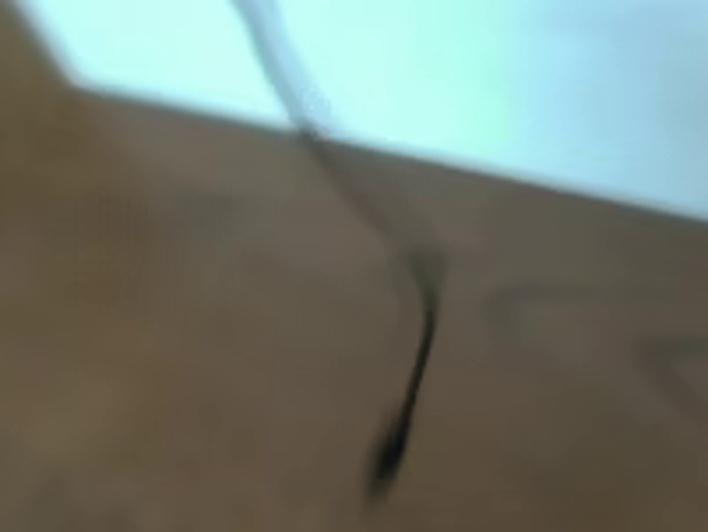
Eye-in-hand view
the surface at column 568, row 107 z distance from camera = 740 millimeters
the surface at column 699, row 121 z distance from camera = 679 millimeters
the surface at column 491, row 15 z distance from camera = 720 millimeters
the surface at column 280, row 318 z distance from camera = 821 millimeters
